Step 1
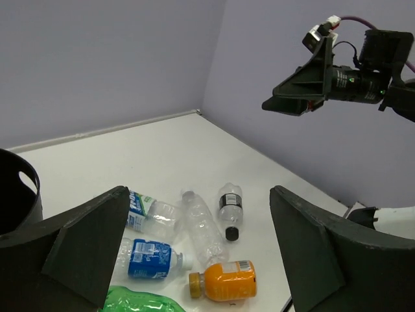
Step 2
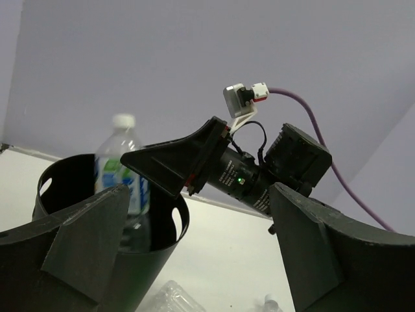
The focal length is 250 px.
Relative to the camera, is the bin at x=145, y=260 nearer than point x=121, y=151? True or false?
True
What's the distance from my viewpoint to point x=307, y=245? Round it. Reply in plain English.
Relative to the camera, point x=307, y=245 sits at a depth of 4 inches.
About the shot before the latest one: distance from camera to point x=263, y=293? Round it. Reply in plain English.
The distance between the lens and point x=263, y=293 is 19 inches.
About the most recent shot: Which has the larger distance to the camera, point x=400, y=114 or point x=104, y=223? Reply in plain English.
As for point x=400, y=114 and point x=104, y=223, the farther away is point x=400, y=114.
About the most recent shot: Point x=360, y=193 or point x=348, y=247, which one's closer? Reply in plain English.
Comparing point x=348, y=247 and point x=360, y=193, the smaller distance from the camera belongs to point x=348, y=247.
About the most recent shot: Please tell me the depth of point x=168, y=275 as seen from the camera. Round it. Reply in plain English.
Point x=168, y=275 is at a depth of 22 inches.
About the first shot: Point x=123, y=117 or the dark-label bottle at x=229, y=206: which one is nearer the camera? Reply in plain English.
Of the dark-label bottle at x=229, y=206 and point x=123, y=117, the one nearer the lens is the dark-label bottle at x=229, y=206.
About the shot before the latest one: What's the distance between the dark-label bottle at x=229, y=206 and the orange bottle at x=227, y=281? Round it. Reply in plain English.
In the real scene, the dark-label bottle at x=229, y=206 and the orange bottle at x=227, y=281 are separated by 8 inches, point to point.
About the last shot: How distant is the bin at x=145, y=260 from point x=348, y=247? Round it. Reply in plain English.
The actual distance between point x=348, y=247 and the bin at x=145, y=260 is close to 10 inches.
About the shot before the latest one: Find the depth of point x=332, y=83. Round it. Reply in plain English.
In camera coordinates, point x=332, y=83 has a depth of 17 inches.
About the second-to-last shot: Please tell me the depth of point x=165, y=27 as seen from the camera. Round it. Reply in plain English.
Looking through the camera, point x=165, y=27 is about 32 inches away.
